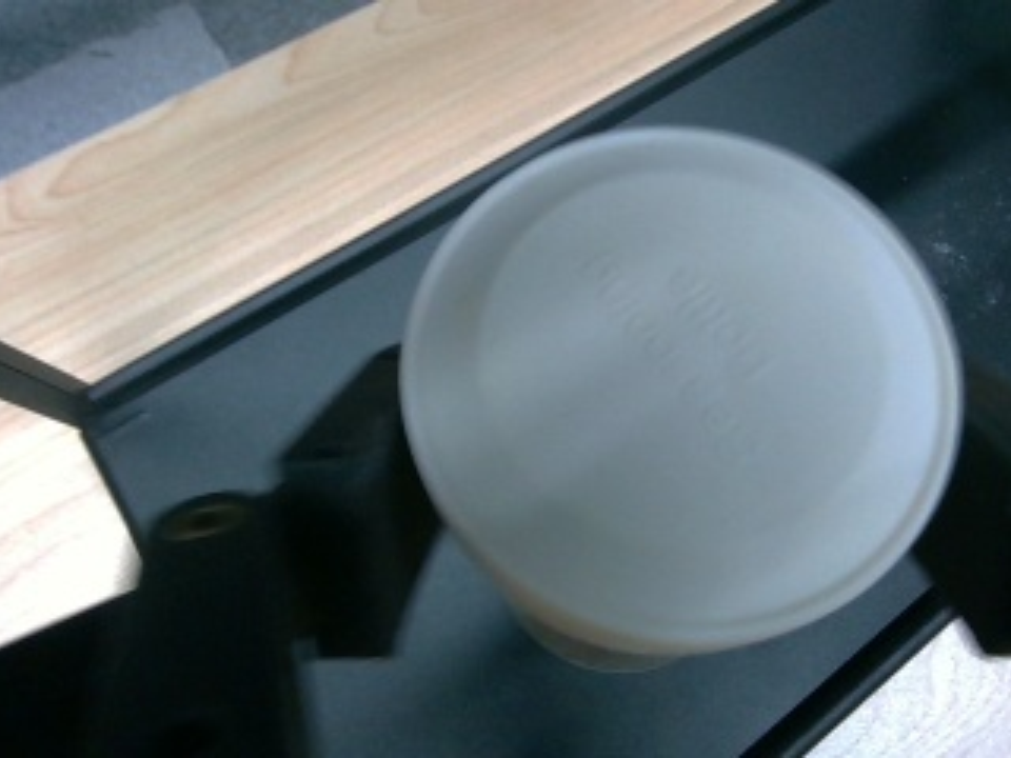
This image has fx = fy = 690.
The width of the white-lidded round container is 66 millimetres.
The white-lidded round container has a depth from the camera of 82 millimetres.
